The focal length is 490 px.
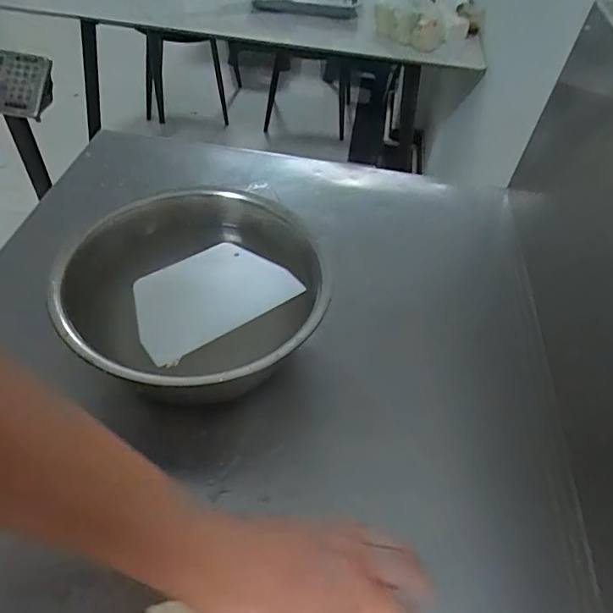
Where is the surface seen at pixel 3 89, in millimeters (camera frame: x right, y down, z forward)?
(-796, -571, 1280)

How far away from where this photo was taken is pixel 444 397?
62.1cm

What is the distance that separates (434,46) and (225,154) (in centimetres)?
100.3

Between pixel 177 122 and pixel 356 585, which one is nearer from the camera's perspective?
pixel 356 585

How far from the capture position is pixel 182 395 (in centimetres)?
53.1

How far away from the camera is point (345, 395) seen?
23.41 inches

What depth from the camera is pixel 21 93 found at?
126.7 cm

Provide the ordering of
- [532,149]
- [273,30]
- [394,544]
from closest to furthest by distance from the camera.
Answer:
[394,544] < [532,149] < [273,30]

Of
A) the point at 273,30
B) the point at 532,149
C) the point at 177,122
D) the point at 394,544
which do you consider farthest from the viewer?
the point at 177,122

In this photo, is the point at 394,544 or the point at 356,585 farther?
the point at 394,544

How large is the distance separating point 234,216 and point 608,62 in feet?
1.97

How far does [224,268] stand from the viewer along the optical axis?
61.4 cm

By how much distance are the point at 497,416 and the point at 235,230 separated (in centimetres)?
40.9

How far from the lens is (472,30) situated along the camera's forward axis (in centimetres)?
156.8

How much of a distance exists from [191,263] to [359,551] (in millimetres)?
399

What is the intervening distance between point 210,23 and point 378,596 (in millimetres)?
1618

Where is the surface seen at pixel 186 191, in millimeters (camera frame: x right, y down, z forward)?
(-155, -149, 630)

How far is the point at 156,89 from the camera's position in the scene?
2240 mm

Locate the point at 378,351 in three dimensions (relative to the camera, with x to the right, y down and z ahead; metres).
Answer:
(0.095, 0.060, 0.647)

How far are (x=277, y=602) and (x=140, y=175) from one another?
0.71 meters

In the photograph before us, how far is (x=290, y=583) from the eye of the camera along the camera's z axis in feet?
0.96

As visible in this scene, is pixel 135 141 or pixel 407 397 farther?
pixel 135 141

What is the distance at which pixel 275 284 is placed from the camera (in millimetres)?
619
